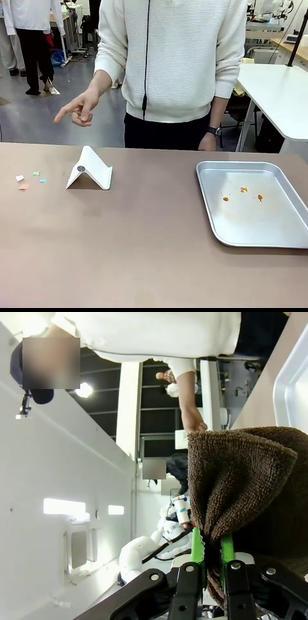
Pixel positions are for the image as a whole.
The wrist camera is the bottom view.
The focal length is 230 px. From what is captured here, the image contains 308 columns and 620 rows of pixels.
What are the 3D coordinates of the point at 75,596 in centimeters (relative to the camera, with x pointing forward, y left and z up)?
(272.0, 109.0, -175.5)

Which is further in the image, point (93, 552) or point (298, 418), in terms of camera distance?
point (93, 552)

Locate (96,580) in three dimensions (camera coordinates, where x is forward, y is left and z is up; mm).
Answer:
(3398, 956, -1822)

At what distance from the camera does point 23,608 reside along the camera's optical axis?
1727 millimetres

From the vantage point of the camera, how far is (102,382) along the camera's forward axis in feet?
21.53

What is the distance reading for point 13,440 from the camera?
195.8 centimetres

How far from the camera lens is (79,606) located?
9.114 ft

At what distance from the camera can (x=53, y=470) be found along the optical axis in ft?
8.72

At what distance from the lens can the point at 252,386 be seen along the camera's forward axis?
2.06m

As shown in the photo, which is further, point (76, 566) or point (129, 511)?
point (129, 511)

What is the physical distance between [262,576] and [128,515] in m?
5.58

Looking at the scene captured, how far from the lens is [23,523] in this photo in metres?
2.00

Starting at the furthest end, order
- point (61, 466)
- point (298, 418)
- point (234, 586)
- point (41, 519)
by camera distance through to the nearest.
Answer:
point (61, 466)
point (41, 519)
point (298, 418)
point (234, 586)

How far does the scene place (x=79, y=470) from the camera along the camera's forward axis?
3.33 metres

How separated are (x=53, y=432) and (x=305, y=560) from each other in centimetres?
291.0

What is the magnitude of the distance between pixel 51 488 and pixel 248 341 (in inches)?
100.55

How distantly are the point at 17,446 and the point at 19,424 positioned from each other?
0.23 metres

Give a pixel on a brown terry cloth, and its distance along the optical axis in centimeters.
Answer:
[259,498], 11.1 centimeters
